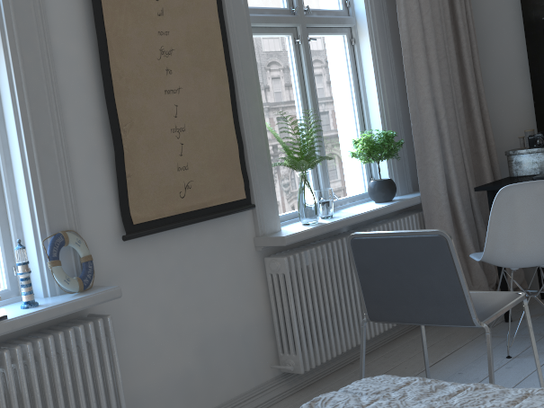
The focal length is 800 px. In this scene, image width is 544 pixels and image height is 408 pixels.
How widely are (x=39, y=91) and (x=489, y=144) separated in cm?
310

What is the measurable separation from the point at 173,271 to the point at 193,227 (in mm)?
223

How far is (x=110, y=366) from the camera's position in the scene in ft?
9.27

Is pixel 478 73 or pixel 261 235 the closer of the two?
pixel 261 235

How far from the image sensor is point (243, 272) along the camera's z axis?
362 cm

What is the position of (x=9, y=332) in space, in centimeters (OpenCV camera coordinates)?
(-83, 41, 248)

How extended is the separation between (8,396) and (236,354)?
1.24 m

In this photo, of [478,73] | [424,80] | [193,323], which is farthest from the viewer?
[478,73]

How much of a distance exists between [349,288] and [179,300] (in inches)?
41.3

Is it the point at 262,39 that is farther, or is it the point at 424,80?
the point at 424,80

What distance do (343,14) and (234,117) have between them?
52.4 inches

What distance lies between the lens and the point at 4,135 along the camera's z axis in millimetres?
2782

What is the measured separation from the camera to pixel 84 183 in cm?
296

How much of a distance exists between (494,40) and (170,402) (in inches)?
123

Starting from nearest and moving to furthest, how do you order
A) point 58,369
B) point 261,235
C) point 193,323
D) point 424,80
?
point 58,369 → point 193,323 → point 261,235 → point 424,80

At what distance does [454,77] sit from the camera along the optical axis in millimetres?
4810

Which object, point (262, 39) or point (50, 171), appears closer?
point (50, 171)

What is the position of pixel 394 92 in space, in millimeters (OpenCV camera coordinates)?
(706, -651, 4700)

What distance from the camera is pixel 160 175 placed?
10.6 feet

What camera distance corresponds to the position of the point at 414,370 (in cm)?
388

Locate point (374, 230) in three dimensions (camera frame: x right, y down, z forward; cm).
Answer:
(53, 14, 424)

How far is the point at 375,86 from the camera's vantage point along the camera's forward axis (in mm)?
4595

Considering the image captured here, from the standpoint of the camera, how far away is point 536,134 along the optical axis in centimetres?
460
